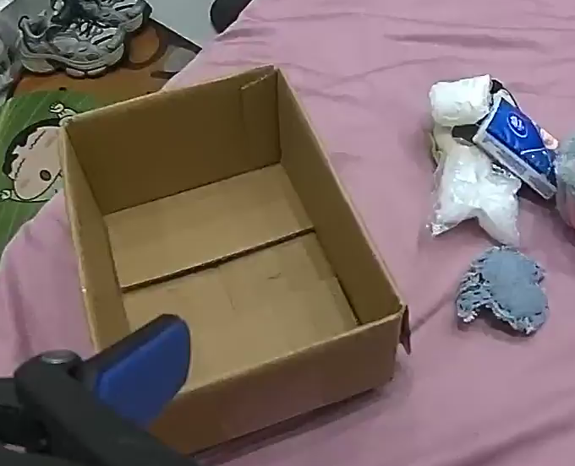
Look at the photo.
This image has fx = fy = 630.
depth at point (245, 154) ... 45.9 cm
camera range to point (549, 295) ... 39.7 cm
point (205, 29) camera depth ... 132.8 cm
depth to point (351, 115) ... 50.2 cm
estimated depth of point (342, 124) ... 49.7 cm
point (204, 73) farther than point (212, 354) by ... 14.9 cm
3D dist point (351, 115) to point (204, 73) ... 13.9 cm
